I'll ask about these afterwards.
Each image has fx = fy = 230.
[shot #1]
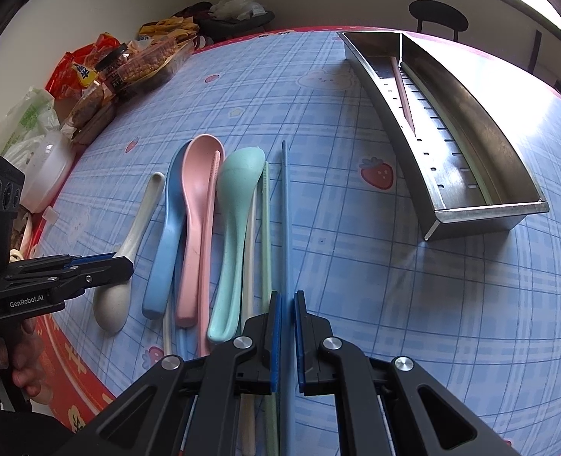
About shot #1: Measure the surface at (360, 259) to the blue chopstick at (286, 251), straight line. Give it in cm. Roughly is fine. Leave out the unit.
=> 5
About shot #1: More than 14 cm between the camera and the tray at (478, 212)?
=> No.
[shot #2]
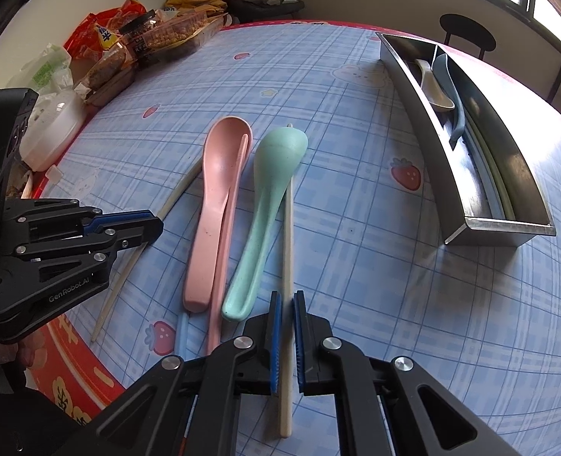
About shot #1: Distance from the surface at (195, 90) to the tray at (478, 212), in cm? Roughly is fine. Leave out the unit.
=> 38
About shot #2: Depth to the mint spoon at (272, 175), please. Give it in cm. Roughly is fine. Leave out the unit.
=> 15
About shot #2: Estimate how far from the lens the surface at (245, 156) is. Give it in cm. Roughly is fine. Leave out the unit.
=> 17
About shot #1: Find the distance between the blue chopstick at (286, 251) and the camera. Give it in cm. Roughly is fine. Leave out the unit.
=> 14
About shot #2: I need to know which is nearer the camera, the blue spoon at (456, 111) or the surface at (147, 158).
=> blue spoon at (456, 111)
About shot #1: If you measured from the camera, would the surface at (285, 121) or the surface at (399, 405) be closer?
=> surface at (399, 405)
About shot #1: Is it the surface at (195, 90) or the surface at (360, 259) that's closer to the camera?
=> surface at (360, 259)
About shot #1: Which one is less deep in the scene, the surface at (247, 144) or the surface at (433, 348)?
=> surface at (433, 348)
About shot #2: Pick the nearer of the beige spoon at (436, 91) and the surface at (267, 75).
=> beige spoon at (436, 91)
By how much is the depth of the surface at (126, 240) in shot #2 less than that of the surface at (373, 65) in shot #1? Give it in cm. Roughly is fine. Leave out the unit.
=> 10
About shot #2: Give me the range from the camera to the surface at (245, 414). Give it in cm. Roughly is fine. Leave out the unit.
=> 10
